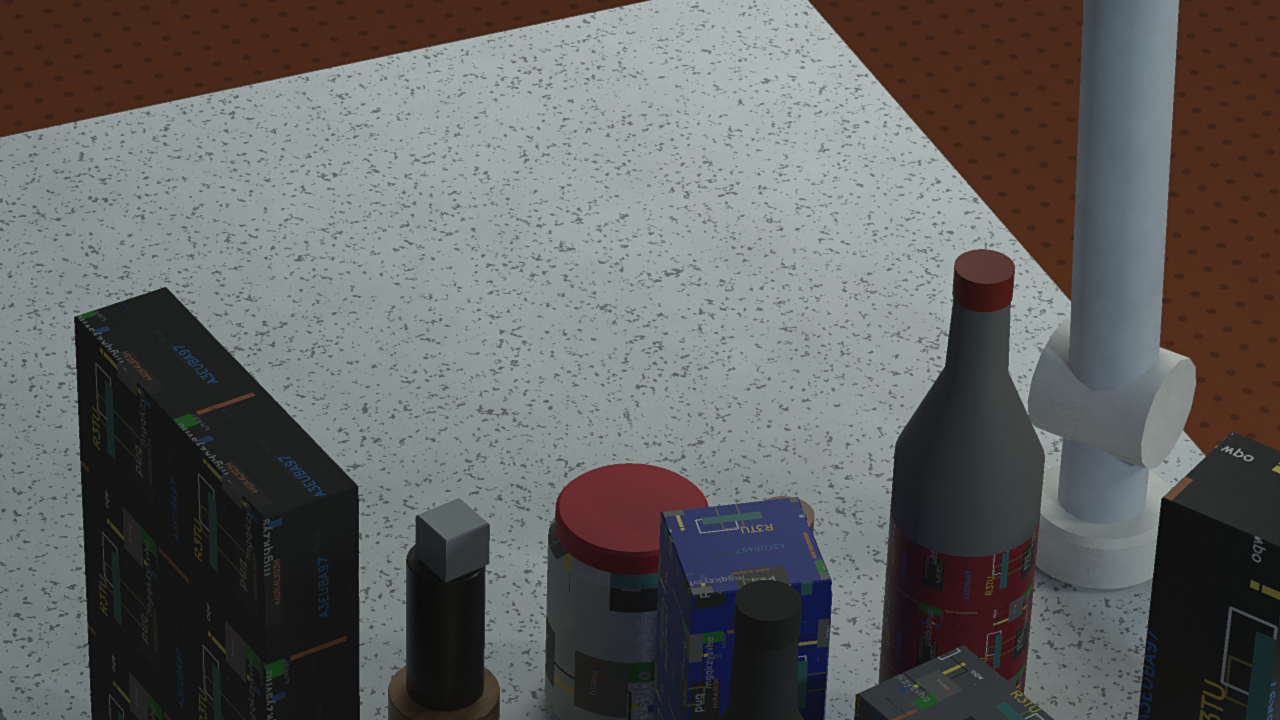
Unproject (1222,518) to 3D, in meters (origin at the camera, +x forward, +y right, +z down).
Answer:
(2.581, 0.286, 0.078)

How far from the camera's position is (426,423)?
9.756 feet

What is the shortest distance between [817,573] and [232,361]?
0.299 meters

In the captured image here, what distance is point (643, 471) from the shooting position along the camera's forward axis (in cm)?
273.0

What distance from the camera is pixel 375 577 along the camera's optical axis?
2.858 metres

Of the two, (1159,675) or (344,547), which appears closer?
(344,547)

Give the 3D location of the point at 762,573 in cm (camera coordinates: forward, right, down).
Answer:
(253.0, 5.9, 10.3)

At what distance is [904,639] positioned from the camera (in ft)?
8.807

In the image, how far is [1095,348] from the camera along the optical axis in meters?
2.787

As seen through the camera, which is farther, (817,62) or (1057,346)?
(817,62)

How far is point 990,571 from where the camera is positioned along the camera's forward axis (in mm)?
2645

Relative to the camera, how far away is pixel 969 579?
8.680 feet

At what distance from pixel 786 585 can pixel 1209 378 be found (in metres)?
2.147

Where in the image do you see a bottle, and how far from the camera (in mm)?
(966, 495), 2616 mm

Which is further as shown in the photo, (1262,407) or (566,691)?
(1262,407)

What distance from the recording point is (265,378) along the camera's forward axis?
9.858 feet

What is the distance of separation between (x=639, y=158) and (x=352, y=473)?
1.190 feet

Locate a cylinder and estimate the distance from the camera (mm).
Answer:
(444, 637), 2646 mm

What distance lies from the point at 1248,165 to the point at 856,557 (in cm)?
192.9
